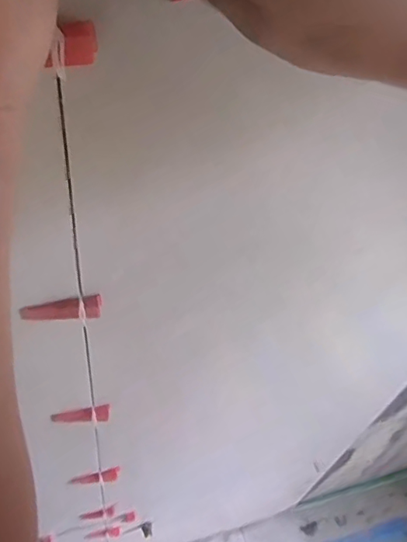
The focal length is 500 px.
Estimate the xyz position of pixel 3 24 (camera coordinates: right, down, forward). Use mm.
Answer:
(-71, -87, 160)

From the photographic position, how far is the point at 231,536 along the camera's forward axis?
1.679 m

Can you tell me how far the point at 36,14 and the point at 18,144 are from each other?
5.0 cm

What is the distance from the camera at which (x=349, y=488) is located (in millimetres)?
1758

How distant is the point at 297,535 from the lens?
1675mm

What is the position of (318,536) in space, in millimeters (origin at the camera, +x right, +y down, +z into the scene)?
(345, 800, 1697)

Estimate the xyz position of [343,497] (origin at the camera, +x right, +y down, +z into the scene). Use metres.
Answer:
(0.437, 0.705, 1.747)

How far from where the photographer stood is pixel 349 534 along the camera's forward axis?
5.703 ft

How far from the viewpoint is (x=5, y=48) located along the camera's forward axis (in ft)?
0.536

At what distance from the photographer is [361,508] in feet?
5.759

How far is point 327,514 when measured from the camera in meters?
1.723

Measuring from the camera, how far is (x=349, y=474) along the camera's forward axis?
1.683 meters

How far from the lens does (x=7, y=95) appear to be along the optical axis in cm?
16.8
